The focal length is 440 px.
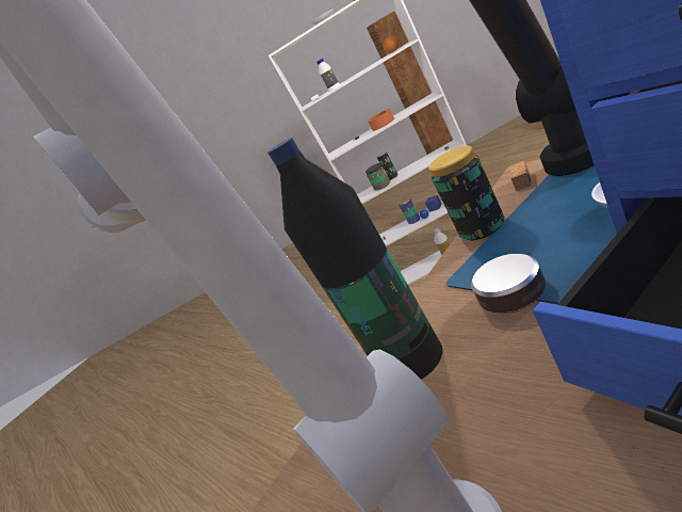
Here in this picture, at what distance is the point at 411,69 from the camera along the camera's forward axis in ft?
7.745

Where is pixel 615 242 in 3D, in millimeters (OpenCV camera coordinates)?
(256, -12, 413)

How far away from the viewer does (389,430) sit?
0.834ft

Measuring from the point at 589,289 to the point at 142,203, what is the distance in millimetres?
368

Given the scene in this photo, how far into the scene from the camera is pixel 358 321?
499mm

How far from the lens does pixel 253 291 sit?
0.246 meters

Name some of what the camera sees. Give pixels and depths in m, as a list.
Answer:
- jar (467, 193): 0.684 m
- bottle (353, 262): 0.465 m
- box (520, 176): 0.791 m
- can (508, 283): 0.530 m

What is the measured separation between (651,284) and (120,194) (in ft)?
1.617

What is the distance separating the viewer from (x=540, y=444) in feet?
1.260

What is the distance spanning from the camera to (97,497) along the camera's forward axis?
2.101 meters

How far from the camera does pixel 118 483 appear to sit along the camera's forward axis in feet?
6.911

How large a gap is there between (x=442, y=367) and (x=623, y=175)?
27.6cm

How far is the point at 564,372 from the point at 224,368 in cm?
238.4

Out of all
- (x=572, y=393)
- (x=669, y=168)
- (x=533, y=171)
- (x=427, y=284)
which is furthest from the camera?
(x=533, y=171)

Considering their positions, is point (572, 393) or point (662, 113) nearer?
point (662, 113)

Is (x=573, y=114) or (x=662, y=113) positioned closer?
(x=662, y=113)

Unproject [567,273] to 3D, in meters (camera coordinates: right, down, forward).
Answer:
(0.279, 0.022, 0.545)

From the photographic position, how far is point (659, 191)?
0.402 m
